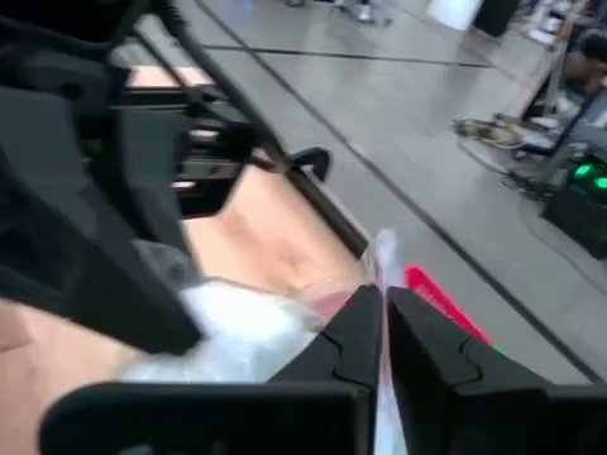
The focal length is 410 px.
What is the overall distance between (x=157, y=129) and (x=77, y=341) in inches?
10.67

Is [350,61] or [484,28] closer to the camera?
[350,61]

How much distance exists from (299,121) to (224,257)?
2.394 meters

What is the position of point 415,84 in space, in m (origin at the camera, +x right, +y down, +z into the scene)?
(1.095, -1.399, 3.920)

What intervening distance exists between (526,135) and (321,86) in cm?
176.6

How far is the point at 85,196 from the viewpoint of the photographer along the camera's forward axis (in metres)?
0.114

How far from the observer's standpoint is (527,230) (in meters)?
2.429

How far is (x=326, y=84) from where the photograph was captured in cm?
335.4

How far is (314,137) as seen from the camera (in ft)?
8.634

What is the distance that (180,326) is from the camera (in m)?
0.107

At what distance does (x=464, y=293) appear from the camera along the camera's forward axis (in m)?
1.838

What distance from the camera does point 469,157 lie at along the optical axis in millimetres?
3015

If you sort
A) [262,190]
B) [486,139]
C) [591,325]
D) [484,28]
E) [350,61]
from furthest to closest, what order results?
[484,28]
[350,61]
[486,139]
[591,325]
[262,190]

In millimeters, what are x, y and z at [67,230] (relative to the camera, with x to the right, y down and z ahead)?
(-59, 1, 109)

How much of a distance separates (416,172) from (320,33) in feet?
8.136

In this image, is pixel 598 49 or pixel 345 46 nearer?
pixel 598 49

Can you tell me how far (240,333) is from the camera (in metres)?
0.113

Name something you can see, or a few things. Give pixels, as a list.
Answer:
- wrap (381, 258)
